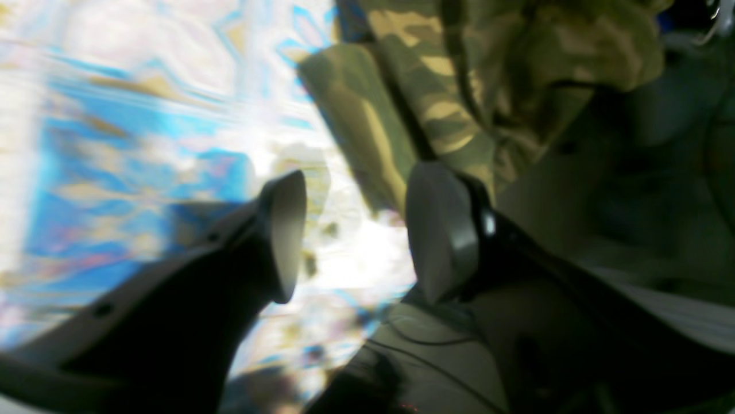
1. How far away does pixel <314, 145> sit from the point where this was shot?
7.1 inches.
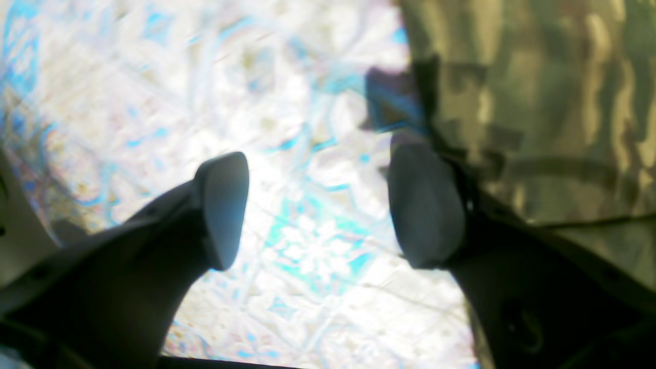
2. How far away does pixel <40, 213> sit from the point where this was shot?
15.8 inches.
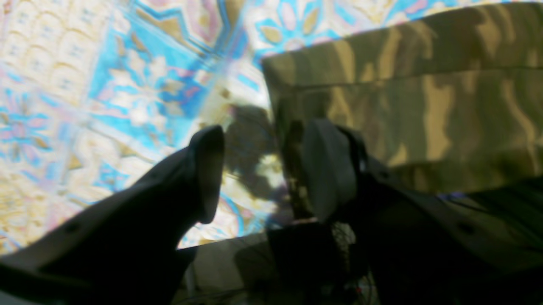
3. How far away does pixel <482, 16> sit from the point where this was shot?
6.4 inches.
